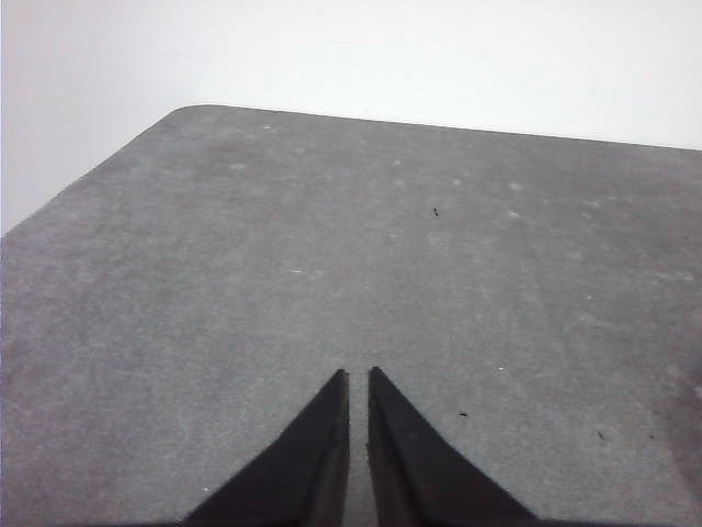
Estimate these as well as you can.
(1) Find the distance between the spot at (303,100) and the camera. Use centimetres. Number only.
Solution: 70.6
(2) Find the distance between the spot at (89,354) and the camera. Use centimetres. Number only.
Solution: 29.1
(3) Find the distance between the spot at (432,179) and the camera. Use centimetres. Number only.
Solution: 55.1
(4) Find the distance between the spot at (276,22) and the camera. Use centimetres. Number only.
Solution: 65.5
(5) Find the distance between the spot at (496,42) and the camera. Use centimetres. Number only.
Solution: 65.1
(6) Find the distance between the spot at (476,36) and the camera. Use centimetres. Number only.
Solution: 64.8
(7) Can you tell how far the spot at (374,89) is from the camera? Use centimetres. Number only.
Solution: 69.2
